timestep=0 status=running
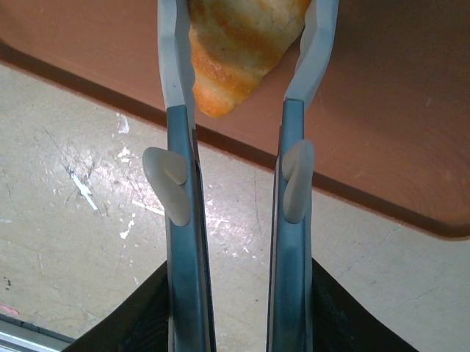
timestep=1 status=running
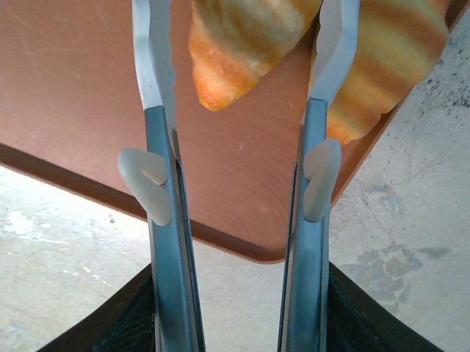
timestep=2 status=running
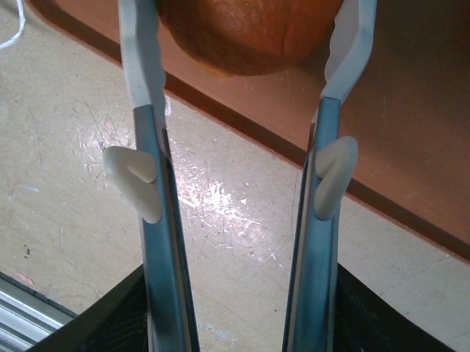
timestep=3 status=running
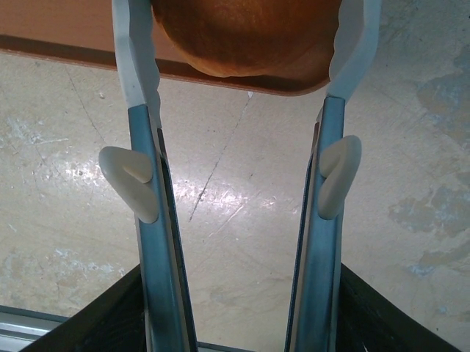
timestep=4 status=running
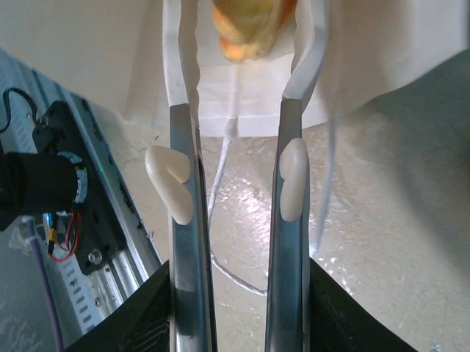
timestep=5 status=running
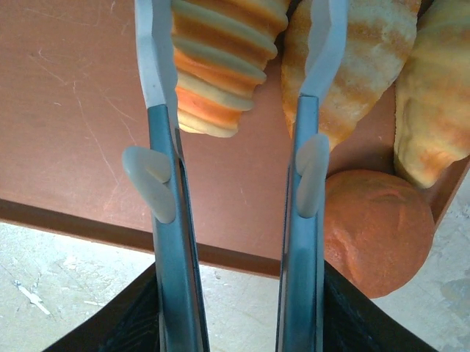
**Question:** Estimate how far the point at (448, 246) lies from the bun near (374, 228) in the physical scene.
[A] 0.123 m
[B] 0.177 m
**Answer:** A

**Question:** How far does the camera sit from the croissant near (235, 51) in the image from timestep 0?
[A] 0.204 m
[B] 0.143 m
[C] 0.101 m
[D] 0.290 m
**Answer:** B

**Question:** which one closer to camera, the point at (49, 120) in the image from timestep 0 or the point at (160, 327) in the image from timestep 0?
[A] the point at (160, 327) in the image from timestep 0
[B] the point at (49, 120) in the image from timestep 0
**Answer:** A

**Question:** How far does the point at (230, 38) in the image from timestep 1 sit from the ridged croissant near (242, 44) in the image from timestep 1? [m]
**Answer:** 0.007 m.

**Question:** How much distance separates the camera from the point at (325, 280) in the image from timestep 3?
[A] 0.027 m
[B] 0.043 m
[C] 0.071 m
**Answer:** C

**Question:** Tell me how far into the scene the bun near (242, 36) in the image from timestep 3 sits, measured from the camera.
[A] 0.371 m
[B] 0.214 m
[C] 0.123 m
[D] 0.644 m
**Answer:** C

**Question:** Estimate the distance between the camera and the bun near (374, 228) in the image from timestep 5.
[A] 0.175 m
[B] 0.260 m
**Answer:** A

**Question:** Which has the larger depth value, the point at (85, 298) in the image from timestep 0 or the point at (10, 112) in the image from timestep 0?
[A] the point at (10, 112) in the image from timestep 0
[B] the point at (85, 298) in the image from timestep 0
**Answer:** B

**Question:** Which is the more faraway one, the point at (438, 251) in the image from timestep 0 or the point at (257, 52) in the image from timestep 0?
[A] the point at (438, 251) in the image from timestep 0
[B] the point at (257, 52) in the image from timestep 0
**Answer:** A

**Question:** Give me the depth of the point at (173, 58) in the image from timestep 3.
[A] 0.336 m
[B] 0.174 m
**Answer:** B

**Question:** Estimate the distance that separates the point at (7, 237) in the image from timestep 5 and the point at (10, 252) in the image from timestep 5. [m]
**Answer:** 0.013 m.

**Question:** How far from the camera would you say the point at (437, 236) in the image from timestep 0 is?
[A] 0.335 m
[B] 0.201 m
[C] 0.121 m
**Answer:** B

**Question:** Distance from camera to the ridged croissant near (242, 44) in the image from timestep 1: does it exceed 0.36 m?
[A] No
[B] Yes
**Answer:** A

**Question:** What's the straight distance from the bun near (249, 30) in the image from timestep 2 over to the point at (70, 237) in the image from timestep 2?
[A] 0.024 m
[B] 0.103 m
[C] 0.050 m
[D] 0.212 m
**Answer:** D

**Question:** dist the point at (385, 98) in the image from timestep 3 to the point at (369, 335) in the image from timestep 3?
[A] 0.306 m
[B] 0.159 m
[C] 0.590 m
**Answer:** B

